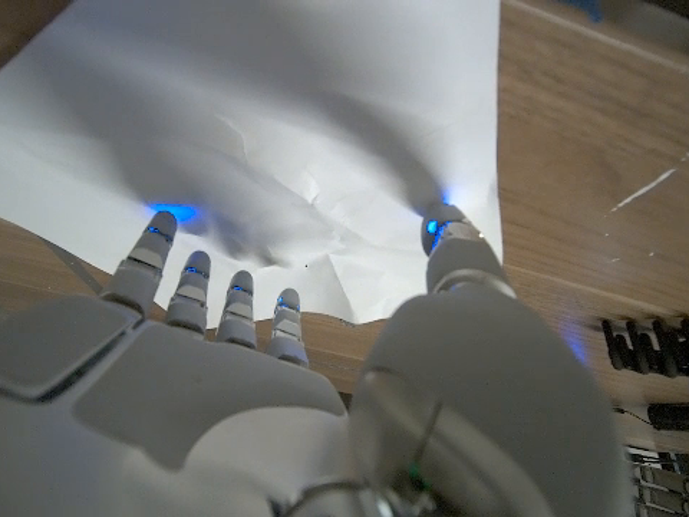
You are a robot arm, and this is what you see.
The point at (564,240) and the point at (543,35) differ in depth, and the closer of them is the point at (543,35).
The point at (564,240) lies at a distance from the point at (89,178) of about 253 mm.
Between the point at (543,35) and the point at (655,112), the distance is 50 mm.
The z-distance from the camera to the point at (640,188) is 148 mm.
